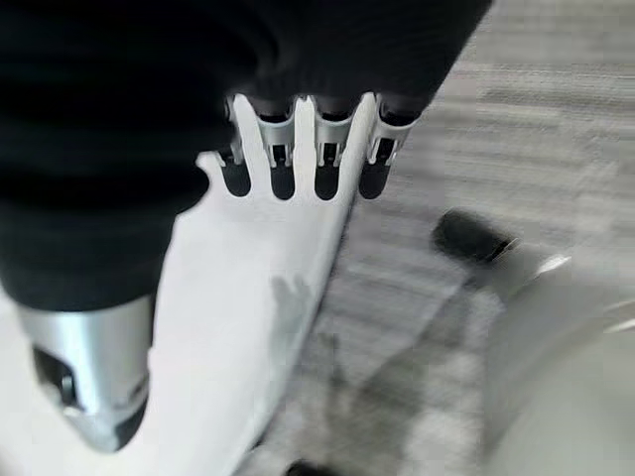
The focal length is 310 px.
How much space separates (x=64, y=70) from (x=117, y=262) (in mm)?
34

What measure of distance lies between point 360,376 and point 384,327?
0.097 metres

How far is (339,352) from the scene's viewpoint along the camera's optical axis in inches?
22.70

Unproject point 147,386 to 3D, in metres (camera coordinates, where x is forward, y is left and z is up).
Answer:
(0.089, 0.044, -0.038)

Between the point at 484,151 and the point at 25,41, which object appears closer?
the point at 25,41

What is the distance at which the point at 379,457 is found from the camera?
0.541m

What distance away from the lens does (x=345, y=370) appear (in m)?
0.570

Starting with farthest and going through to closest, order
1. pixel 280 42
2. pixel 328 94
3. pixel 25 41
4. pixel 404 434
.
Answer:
pixel 404 434, pixel 328 94, pixel 280 42, pixel 25 41

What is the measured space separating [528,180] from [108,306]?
0.664m

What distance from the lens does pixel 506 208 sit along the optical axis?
548 mm

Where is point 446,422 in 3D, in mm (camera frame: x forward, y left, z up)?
(517, -238, -280)

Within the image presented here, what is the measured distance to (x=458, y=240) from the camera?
21.88 inches

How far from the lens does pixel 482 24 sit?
0.640 m

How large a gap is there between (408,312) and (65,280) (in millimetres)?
558

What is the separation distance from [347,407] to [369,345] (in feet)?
0.380

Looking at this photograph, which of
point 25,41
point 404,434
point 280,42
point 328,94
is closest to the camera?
point 25,41

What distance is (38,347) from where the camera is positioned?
6.8cm

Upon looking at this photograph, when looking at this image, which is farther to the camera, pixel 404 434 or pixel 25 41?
pixel 404 434

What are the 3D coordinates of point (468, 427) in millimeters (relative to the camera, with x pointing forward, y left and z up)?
(509, -270, -284)

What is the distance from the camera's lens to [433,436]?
0.519 m

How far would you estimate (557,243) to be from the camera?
51.8cm

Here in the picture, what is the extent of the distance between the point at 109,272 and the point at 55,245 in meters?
0.010

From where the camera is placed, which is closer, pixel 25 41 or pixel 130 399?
pixel 25 41
